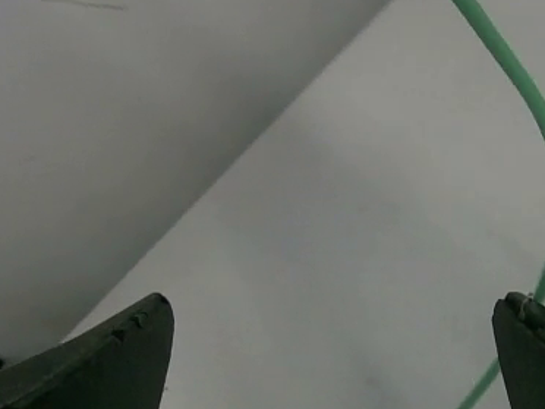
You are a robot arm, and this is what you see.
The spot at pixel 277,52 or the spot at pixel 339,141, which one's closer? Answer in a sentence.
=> The spot at pixel 339,141 is nearer.
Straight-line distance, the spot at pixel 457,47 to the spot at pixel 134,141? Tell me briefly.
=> Around 33.6 cm.
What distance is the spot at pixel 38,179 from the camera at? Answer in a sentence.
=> It's 59.3 cm away.
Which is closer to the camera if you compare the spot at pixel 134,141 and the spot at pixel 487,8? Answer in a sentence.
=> That's the spot at pixel 487,8.
